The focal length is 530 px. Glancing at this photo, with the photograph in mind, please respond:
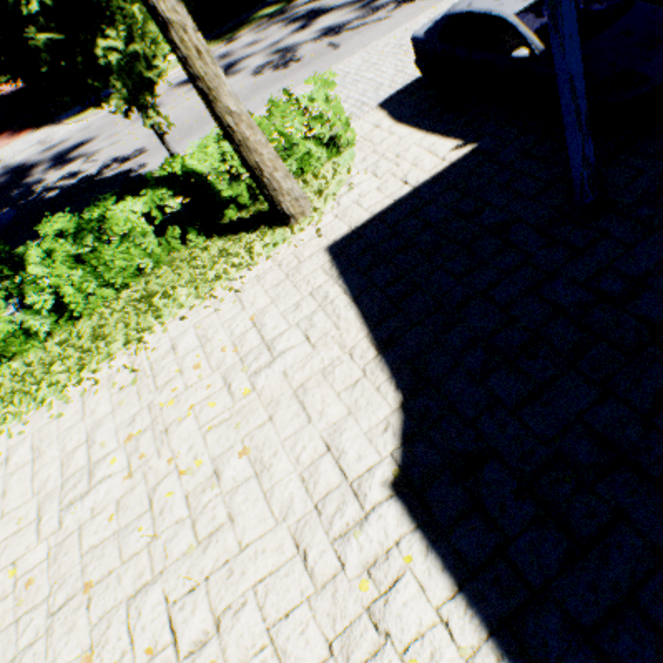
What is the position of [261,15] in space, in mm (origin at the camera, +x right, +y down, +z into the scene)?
(-2781, -12745, 20711)

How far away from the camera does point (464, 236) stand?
6.75m

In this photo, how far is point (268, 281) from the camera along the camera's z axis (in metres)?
7.98

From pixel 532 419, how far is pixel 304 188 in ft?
20.5

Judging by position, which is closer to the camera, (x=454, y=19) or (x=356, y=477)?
(x=356, y=477)

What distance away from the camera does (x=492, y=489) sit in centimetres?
449

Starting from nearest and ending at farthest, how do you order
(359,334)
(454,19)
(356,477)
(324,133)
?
(356,477), (359,334), (454,19), (324,133)

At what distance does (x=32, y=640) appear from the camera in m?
5.64

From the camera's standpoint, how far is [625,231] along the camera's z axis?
5622 mm

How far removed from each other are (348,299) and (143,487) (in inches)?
124

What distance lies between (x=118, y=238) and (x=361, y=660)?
288 inches

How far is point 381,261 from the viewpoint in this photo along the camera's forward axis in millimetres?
7149

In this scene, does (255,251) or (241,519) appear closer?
(241,519)

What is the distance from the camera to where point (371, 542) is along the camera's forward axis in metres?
4.70

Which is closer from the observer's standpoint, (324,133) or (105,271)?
(105,271)

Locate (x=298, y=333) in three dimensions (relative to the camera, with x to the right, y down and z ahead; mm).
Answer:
(-396, -4, 6916)

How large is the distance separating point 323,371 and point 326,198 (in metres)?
3.73

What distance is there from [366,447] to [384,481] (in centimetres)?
42

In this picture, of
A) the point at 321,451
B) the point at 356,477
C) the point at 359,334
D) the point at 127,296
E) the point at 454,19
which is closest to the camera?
the point at 356,477

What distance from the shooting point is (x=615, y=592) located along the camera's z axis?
366 centimetres

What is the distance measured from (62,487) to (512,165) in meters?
7.19

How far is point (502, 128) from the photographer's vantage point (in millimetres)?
8086

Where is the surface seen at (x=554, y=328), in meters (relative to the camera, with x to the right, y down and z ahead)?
(2.28, -0.04, 5.23)
